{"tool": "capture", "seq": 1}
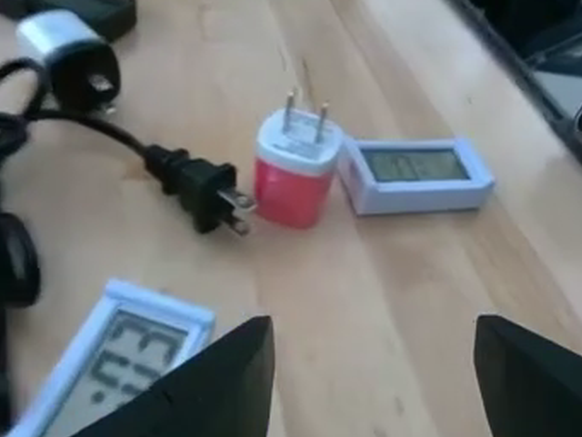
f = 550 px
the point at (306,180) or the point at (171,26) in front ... point at (306,180)
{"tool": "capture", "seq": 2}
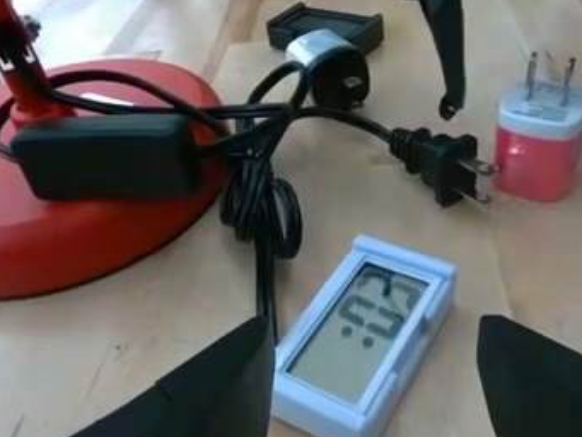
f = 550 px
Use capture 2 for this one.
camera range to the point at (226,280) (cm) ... 19.5
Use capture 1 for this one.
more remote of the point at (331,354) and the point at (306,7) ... point at (306,7)
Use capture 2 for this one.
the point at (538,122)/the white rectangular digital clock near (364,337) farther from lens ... point at (538,122)
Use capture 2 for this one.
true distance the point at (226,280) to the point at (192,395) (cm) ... 12.5
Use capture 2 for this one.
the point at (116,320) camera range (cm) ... 18.9
